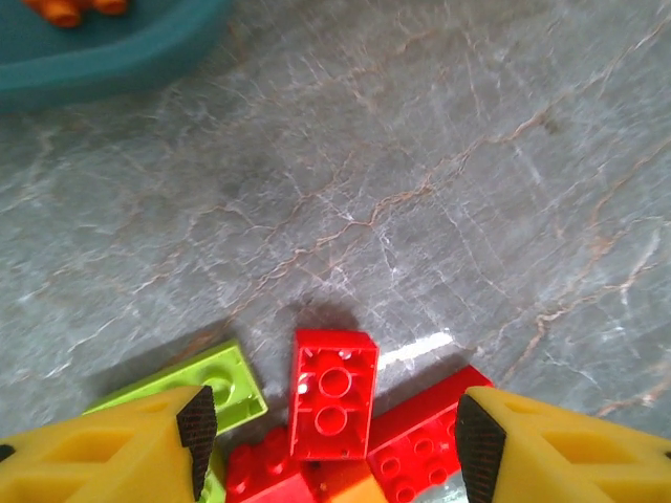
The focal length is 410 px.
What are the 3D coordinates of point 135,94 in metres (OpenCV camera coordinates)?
(-0.073, -0.059, 0.154)

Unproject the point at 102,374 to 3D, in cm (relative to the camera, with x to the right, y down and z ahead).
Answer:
(-9.3, 5.0, 16.7)

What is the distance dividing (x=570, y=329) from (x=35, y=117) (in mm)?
249

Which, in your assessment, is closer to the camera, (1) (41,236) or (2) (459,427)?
(2) (459,427)

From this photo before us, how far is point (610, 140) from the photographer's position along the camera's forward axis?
7.54 inches

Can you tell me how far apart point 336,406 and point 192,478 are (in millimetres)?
89

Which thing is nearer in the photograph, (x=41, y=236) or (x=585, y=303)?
(x=41, y=236)

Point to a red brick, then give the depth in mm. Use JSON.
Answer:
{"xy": [333, 393], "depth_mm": 162}

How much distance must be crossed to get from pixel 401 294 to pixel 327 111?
0.278ft

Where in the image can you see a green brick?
[215,380]

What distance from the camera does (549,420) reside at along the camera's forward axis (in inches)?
2.84

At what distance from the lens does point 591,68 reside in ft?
0.61

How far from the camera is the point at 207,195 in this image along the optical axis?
164 mm

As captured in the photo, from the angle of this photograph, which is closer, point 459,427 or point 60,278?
point 459,427

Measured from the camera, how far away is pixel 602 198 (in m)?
0.20

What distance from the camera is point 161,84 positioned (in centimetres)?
15.5

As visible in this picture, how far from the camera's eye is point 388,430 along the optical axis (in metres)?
0.18

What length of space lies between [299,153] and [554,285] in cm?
13.6

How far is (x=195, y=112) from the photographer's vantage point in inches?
6.23
